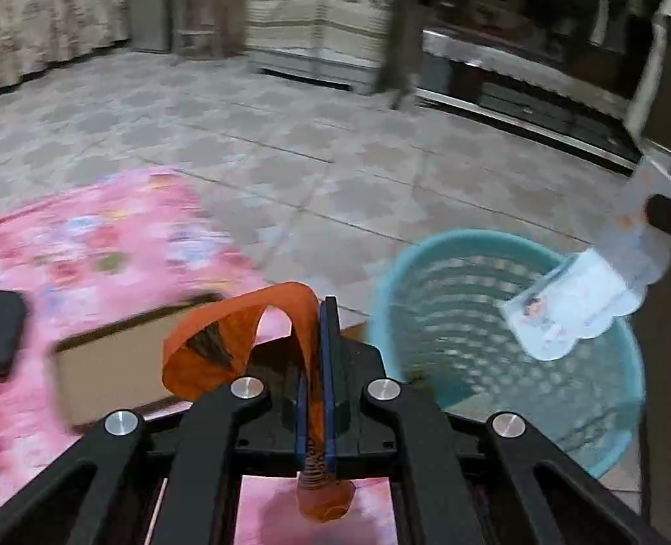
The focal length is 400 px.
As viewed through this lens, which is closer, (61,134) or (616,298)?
(616,298)

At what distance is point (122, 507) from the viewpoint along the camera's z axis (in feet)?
0.17

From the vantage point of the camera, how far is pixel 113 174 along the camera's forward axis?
1.20m

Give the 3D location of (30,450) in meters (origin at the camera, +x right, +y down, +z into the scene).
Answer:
(-0.194, 0.128, 0.188)

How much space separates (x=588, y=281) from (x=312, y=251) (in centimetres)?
87.7

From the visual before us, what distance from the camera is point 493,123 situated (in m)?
1.88

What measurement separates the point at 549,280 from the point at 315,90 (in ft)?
6.34

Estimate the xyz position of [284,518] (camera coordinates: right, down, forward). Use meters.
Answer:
(-0.026, 0.142, 0.198)

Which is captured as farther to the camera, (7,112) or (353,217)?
(7,112)

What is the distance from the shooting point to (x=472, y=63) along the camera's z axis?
169.1cm

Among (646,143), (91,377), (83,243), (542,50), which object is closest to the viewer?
(91,377)

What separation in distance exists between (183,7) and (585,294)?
106.64 inches

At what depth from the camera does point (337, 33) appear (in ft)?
5.67

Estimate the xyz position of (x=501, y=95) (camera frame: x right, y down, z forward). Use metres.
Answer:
(0.852, -0.861, 1.757)

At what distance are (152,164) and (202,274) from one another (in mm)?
1142

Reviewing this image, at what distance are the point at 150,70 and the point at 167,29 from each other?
44.2cm

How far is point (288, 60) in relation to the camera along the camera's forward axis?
74.73 inches

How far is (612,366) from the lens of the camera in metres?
0.30

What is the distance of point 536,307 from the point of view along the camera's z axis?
233 millimetres

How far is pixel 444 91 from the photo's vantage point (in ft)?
6.08

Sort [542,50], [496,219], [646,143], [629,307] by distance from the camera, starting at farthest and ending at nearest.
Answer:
[542,50], [646,143], [496,219], [629,307]

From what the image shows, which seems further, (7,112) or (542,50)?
(542,50)

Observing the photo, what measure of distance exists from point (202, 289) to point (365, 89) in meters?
1.89
